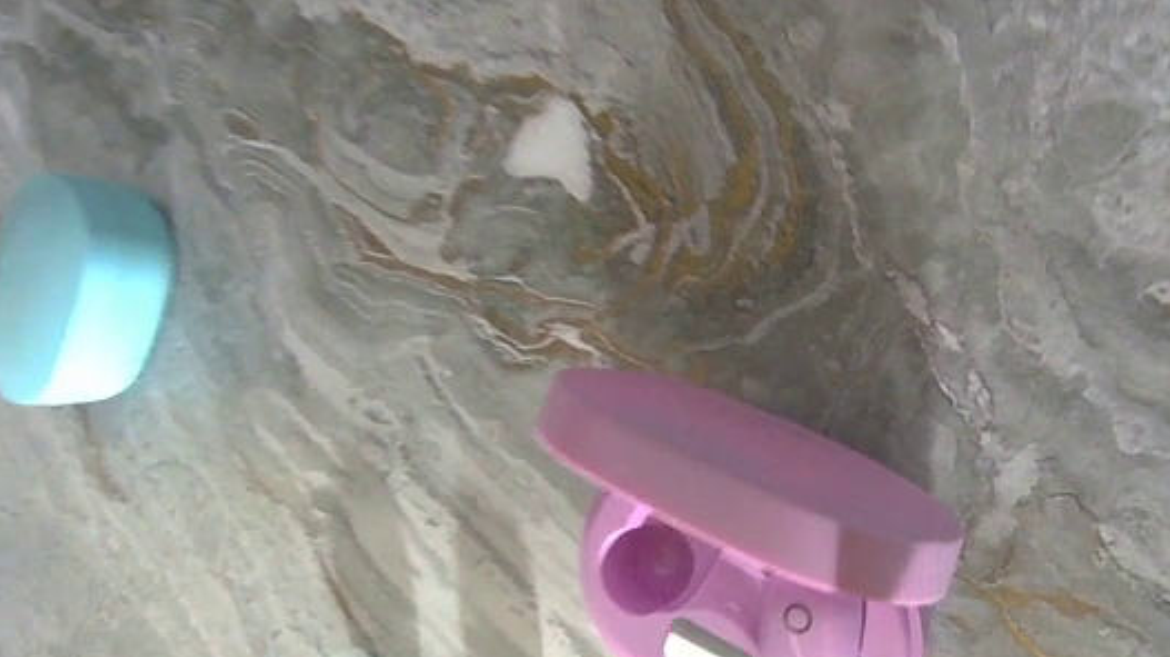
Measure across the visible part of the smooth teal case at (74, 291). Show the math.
True size ≈ 5.7 cm
Edges: (52, 404), (97, 180)
Size in pixels = √((97 - 52)² + (404 - 180)²) = 228 px
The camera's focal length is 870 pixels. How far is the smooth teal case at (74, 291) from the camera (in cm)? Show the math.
Depth = focal length · true size / size in pixels = 870 · 5.7 / 228 = 21.8 cm
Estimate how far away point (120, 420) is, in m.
0.236
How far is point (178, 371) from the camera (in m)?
0.224
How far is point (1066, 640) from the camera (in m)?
0.131
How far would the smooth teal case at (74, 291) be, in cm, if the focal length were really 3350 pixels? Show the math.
Depth = focal length · true size / size in pixels = 3350 · 5.7 / 228 = 83.8 cm
